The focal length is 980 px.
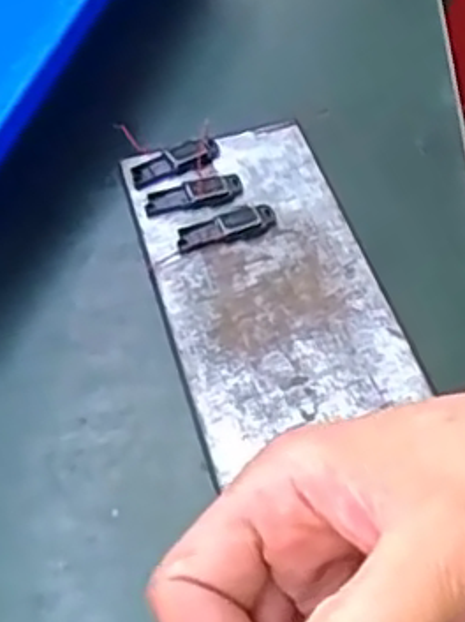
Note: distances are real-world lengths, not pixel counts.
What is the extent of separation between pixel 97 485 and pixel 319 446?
11.5cm

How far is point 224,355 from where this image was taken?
35.2 centimetres

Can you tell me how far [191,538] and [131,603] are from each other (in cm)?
8.0

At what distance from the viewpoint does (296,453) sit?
0.785 ft

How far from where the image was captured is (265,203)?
15.59 inches

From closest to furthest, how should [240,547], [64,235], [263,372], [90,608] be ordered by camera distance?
[240,547] → [90,608] → [263,372] → [64,235]

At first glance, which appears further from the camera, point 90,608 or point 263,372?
point 263,372

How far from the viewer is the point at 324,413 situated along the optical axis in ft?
1.106

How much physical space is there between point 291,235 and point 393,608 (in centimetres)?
20.5

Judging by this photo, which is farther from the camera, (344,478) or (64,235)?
(64,235)

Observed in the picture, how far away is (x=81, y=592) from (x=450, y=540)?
138 mm

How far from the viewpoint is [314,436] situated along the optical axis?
244 millimetres

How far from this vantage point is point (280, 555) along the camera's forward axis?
9.16 inches

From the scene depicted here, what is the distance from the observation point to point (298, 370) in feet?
1.137

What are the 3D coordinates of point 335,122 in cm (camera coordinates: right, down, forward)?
(4.6, -8.4, 43.4)

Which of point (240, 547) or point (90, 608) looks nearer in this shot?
point (240, 547)

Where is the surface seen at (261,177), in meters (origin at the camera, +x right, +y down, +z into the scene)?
(0.012, -0.056, 0.408)

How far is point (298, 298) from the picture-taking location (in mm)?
367

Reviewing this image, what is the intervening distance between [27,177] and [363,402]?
17.5 cm

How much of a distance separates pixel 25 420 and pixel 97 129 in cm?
14.3

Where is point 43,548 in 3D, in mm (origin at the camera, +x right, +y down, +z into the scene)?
(-60, 75, 316)

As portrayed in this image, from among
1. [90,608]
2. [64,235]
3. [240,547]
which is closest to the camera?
[240,547]

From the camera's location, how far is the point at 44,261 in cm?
39.5
